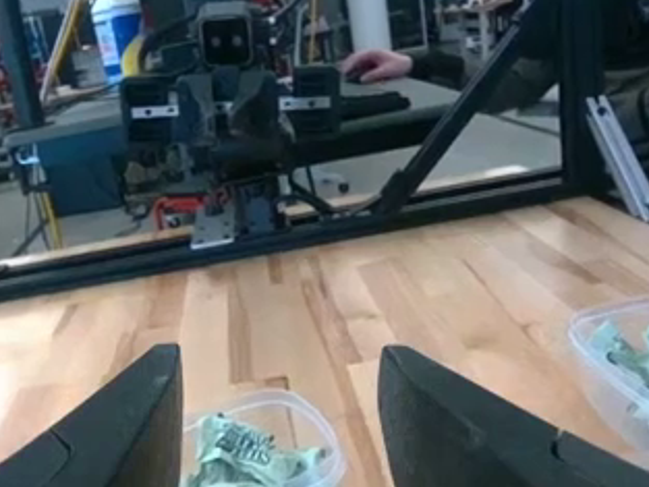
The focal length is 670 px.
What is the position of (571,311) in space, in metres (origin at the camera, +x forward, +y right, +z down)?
(0.535, 0.181, 0.052)

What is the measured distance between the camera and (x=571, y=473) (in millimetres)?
69

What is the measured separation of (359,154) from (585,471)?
3.204ft

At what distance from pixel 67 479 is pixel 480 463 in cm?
4.4

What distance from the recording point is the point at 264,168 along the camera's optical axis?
0.73m

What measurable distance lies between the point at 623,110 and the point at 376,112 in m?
0.39

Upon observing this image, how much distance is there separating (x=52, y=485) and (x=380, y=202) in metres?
0.70

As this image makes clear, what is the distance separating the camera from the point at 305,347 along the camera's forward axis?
533 millimetres

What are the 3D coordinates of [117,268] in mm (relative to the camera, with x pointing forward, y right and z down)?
(725, -233, 28)

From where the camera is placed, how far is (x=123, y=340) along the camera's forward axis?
58.3cm

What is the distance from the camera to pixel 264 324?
578 millimetres

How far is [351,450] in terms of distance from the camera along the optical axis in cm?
40.7

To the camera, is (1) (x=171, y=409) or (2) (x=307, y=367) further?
(2) (x=307, y=367)

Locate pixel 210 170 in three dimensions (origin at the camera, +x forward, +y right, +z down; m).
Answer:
(0.722, -0.126, -0.079)

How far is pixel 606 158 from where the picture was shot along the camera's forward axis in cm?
73.9

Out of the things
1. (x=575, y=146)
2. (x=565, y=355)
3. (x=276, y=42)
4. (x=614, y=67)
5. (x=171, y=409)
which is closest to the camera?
(x=171, y=409)

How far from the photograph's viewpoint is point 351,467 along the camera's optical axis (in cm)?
39.3

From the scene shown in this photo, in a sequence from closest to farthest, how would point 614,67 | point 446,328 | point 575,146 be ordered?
point 446,328
point 575,146
point 614,67

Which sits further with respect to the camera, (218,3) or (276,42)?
(276,42)

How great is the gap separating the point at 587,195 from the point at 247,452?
564 millimetres

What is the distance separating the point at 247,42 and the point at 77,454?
1.684ft

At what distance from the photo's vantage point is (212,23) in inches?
20.94

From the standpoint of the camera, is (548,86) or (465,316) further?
(548,86)
